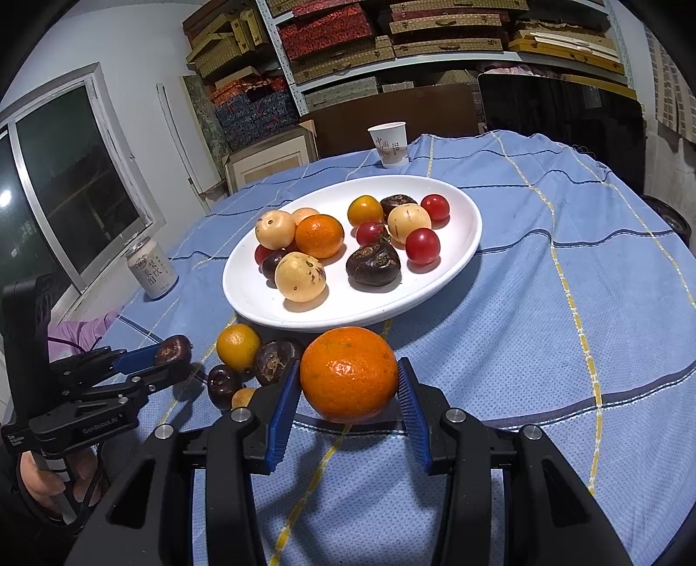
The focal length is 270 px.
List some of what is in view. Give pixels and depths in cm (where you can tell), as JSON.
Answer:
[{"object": "orange mandarin", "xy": [348, 375], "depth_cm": 10.4}, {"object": "white oval plate", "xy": [457, 257]}]

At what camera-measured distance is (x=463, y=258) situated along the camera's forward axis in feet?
0.562

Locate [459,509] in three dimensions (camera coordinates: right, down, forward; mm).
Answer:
(24, 46, 41)

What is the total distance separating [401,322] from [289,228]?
138mm

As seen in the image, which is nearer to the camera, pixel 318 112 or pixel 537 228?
pixel 537 228

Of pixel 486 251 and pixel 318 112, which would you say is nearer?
pixel 486 251

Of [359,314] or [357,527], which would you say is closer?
[357,527]

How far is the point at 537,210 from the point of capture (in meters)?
0.225

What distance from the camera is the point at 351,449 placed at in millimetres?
131

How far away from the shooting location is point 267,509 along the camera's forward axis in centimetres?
11.1

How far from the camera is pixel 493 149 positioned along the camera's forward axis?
16.62 inches

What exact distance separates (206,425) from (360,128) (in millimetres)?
1376

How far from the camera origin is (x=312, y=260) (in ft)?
0.699

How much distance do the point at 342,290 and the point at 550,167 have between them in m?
0.406

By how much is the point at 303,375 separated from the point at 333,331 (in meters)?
0.025

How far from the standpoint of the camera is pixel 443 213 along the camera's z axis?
0.243 metres

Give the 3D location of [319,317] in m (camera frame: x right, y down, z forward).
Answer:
(-0.024, 0.016, 0.208)

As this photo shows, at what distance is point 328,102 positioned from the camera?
1.150 m
